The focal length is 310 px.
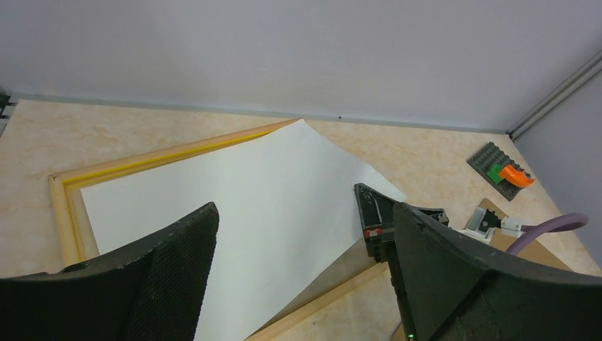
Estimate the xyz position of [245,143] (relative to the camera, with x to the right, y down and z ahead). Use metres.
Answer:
(-0.114, -0.052, 0.580)

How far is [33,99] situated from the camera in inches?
20.35

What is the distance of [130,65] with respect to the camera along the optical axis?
20.57 inches

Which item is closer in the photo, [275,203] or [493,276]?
[493,276]

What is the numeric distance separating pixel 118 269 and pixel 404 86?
27.19 inches

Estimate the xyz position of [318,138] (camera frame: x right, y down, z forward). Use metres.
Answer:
(0.025, -0.066, 0.637)

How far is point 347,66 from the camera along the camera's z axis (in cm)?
60.5

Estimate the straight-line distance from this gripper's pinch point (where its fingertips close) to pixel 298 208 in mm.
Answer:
387

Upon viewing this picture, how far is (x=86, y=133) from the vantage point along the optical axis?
0.51m

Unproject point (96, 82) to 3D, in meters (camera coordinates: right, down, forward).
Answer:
(-0.370, -0.156, 0.536)

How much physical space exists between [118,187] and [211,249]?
0.41 metres

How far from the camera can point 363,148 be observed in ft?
2.17

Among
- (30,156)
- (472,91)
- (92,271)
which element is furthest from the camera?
(472,91)

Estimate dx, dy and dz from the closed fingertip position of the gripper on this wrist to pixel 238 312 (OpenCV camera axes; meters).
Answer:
(-0.091, 0.173, 0.264)

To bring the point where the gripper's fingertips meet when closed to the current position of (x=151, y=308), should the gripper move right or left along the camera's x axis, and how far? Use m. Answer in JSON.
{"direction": "left", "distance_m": 0.043}

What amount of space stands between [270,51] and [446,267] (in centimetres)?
52.8

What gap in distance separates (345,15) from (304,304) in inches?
18.43

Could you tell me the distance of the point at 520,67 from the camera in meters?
0.69

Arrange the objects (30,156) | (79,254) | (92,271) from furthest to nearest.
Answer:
(30,156)
(79,254)
(92,271)

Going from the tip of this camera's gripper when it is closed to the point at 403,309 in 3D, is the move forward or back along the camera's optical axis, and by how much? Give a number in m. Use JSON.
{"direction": "forward", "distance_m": 0.174}

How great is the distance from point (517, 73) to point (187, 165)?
0.75m

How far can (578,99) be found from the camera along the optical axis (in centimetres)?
74.2

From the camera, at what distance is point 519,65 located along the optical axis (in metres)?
0.68

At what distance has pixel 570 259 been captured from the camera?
2.094 ft

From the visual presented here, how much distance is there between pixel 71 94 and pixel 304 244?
493 mm

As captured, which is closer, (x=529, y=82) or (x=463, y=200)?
(x=463, y=200)
